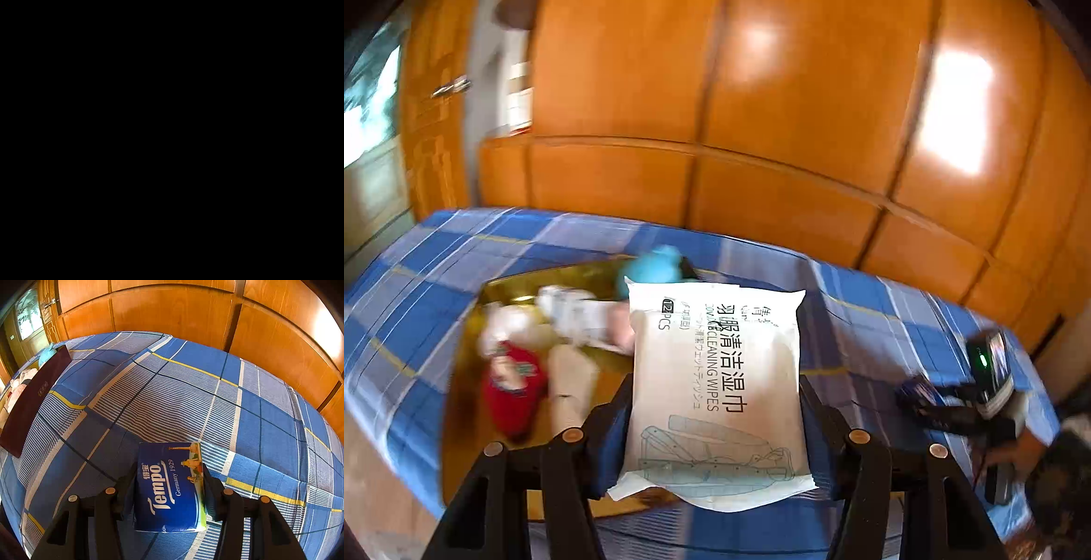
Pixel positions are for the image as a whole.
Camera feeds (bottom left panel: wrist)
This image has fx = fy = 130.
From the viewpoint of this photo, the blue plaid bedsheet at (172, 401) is 0.165 meters away.
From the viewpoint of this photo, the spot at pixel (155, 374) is 0.190 meters away.
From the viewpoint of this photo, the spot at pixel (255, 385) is 0.201 meters away.
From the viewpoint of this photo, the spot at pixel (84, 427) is 0.135 meters away.
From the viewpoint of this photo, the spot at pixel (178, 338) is 0.256 meters away.
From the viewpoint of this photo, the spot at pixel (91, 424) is 0.138 meters away.
